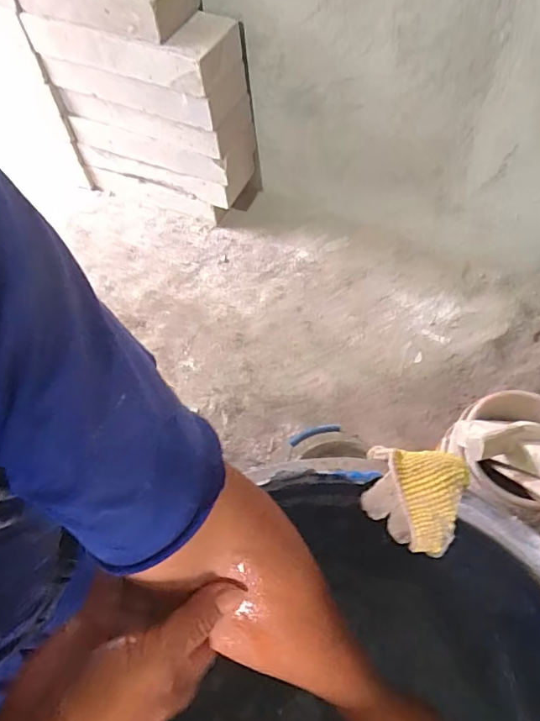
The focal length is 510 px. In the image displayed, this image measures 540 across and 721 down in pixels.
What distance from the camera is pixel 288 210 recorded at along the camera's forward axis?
1.957m

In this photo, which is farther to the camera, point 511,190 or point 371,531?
point 511,190

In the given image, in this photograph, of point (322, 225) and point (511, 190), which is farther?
point (322, 225)

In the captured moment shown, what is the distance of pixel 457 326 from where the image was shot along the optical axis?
155.1cm

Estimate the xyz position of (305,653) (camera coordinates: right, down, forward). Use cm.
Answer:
(2.4, 19.7, 33.1)

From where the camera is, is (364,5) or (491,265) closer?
(364,5)

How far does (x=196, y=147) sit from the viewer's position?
5.250 ft

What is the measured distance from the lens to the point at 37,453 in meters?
0.226

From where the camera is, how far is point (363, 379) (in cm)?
152.2

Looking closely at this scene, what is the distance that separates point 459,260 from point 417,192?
0.851 feet

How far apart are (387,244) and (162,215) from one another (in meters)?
0.818

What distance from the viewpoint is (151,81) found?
57.54 inches

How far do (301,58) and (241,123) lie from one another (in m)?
0.311

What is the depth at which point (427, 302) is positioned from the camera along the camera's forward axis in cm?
162.1

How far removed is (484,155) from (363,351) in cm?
63.1

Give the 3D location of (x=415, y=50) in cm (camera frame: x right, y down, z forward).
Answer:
(37.3, -78.9, 135.1)

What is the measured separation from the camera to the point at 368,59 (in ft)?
4.286

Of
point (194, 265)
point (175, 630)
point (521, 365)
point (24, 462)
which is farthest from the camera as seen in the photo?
point (194, 265)

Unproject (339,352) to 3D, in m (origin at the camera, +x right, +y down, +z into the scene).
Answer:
(0.217, -0.022, 1.584)

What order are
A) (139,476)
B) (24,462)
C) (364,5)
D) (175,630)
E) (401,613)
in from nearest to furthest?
(24,462) < (139,476) < (175,630) < (401,613) < (364,5)

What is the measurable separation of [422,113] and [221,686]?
1.453 m

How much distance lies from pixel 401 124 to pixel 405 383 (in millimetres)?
731

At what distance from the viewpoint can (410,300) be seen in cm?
163.9
